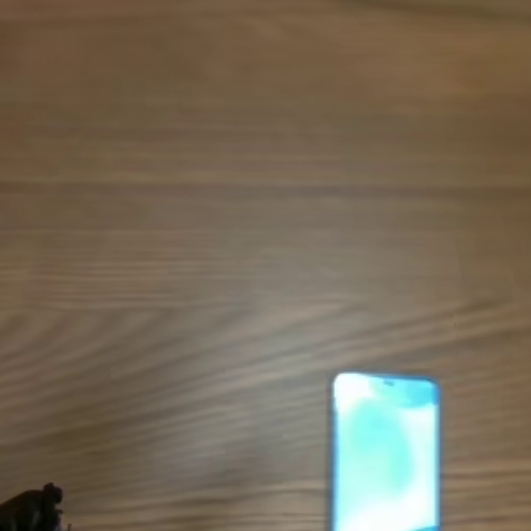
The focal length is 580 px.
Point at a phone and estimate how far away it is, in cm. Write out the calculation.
Pixel: (385, 404)
Edge pixels: (333, 495), (438, 495)
Apparent size = 438 - 333 = 105 px
Actual size ≈ 7.4 cm
Distance = focal length × actual size / apparent size = 580 × 7.4 / 105 = 40.9 cm
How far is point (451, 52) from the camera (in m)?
0.487
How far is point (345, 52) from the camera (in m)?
0.462
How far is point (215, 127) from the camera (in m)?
0.422
